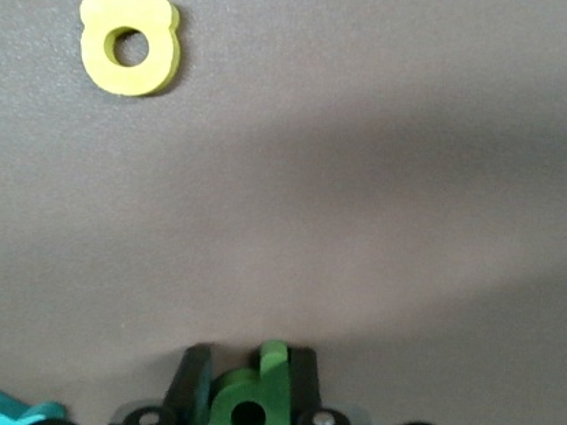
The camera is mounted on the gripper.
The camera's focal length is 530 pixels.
Query: The surface at (354, 280) and the surface at (466, 153): distance?
Result: It's about 2 inches.
Query: How far off is the surface at (260, 52) from whoever took this picture?
Result: The camera is 6 inches from the surface at (260, 52).
Query: Measure how far the surface at (201, 222) and the surface at (332, 79) are from each other.
Result: 2 inches
Query: Tell me how far into the scene the surface at (332, 79) sits, measured from the camera.
Result: Its depth is about 6 inches.
Query: Say the depth of the surface at (201, 222).
Result: About 6 inches from the camera.
Query: Looking at this photo, what's the depth of the surface at (466, 153)?
Result: It's roughly 6 inches from the lens.
Query: Is the separation between the surface at (354, 280) and the camera under 3 inches?
Result: no
